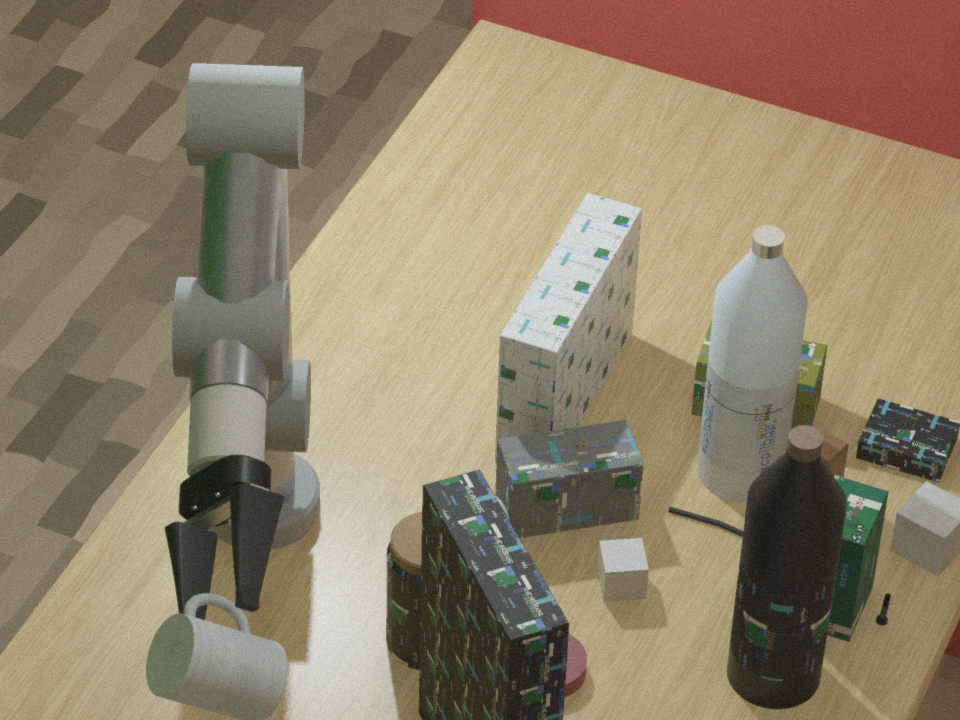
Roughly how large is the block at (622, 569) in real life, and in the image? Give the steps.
Real size: about 5.7 cm
Endpoints: (620, 539), (625, 599)
Size in pixels = sqrt((625 - 620)^2 + (599 - 539)^2) = 60 px
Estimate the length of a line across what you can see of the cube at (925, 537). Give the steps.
Real size: about 7.7 cm
Endpoints: (912, 562), (949, 493)
Size in pixels = sqrt((949 - 912)^2 + (562 - 493)^2) = 78 px
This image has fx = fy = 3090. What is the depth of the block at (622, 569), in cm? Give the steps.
Distance = focal length * real size / size in pixels = 3090 * 5.7 / 60 = 293.6 cm
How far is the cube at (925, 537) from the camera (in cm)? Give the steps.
Distance = focal length * real size / size in pixels = 3090 * 7.7 / 78 = 305.0 cm
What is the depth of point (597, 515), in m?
3.018
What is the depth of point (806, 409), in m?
3.097
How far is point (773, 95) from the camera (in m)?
3.510
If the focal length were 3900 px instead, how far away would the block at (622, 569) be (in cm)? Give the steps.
Distance = focal length * real size / size in pixels = 3900 * 5.7 / 60 = 370.5 cm
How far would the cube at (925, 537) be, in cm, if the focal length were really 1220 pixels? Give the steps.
Distance = focal length * real size / size in pixels = 1220 * 7.7 / 78 = 120.4 cm
